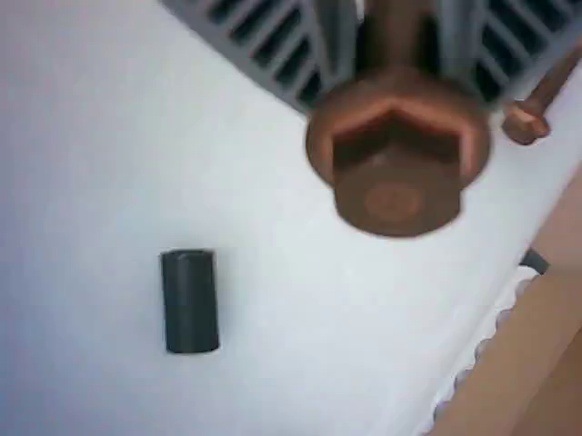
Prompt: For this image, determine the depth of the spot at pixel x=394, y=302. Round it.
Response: about 12 in

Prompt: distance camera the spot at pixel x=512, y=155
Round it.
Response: about 11 in

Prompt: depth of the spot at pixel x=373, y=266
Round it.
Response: about 12 in

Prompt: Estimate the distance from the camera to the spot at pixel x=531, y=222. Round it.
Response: about 11 in

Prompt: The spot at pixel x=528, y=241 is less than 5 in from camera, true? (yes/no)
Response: no

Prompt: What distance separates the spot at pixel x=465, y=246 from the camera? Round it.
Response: about 11 in

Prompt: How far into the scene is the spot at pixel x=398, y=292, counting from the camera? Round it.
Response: about 12 in

